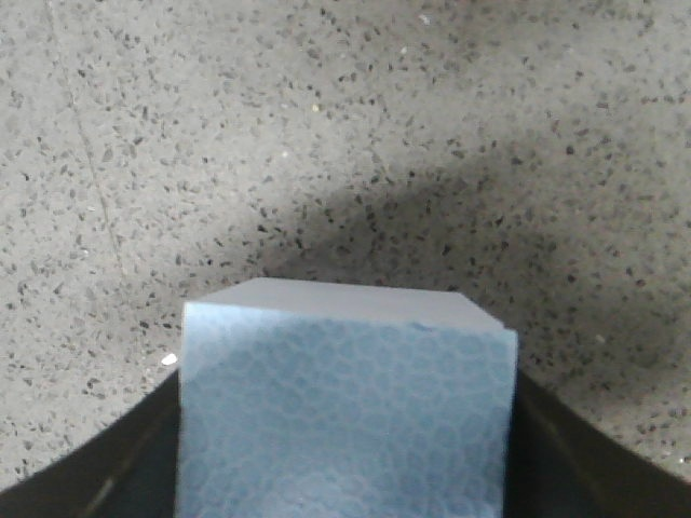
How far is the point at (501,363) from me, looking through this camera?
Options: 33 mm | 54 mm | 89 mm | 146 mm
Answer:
89 mm
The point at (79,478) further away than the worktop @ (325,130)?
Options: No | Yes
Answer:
No
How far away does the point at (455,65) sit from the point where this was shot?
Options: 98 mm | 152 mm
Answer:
152 mm
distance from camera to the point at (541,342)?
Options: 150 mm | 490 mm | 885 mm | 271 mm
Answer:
150 mm
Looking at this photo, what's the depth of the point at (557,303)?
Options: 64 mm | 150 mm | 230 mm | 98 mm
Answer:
150 mm
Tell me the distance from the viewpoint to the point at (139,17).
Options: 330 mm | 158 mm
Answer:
158 mm
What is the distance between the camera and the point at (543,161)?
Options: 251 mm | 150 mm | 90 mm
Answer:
150 mm
